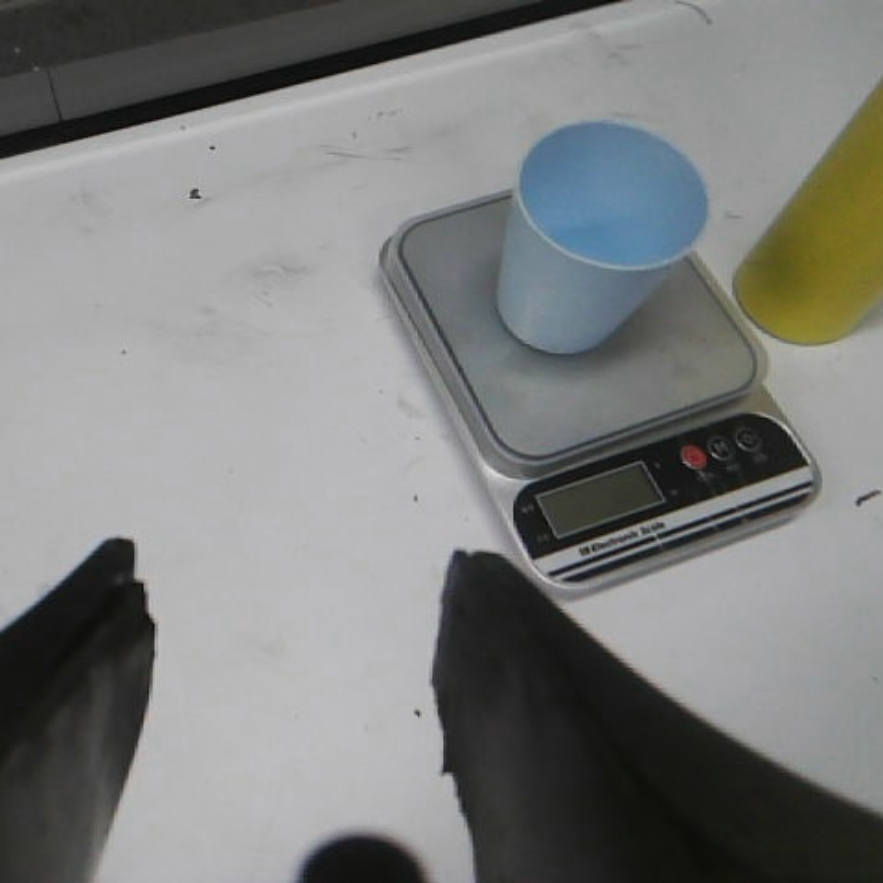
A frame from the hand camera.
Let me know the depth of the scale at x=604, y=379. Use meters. 0.412 m
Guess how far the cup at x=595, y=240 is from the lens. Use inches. 15.6 in
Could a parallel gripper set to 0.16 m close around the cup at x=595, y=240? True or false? true
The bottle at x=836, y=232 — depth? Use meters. 0.411 m
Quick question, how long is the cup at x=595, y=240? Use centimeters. 10.0 cm
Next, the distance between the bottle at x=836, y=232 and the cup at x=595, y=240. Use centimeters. 11.4 cm
